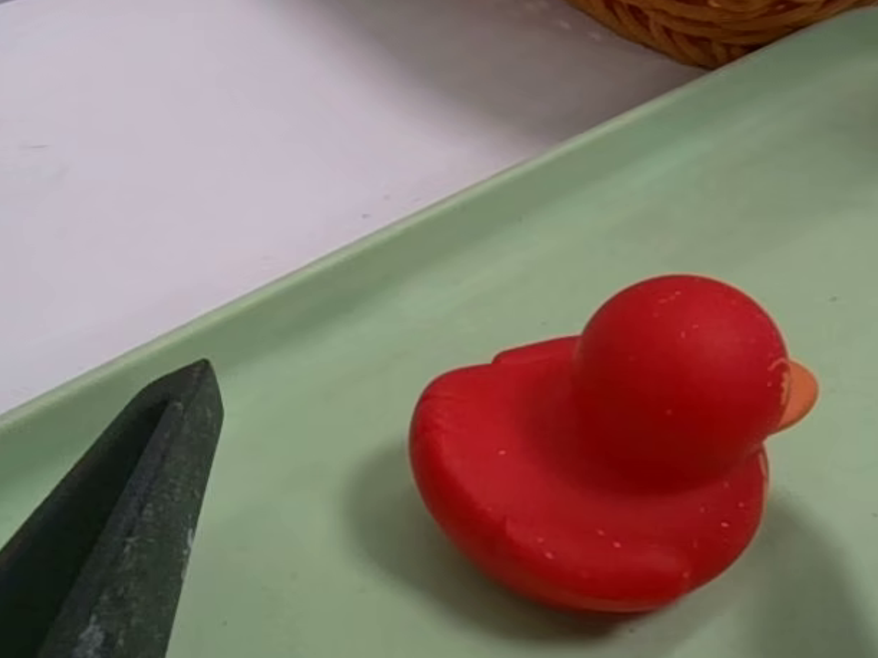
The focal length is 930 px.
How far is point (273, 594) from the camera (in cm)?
13.7
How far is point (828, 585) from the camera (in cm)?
14.0
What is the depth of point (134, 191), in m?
0.207
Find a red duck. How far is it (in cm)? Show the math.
Location: (584, 440)
Edges: (570, 337), (689, 589)
Apparent size = √((689 - 570)² + (589 - 337)²) = 279 px
Physical size ≈ 3.9 cm
Depth = focal length × physical size / apparent size = 930 × 3.9 / 279 = 13.0 cm
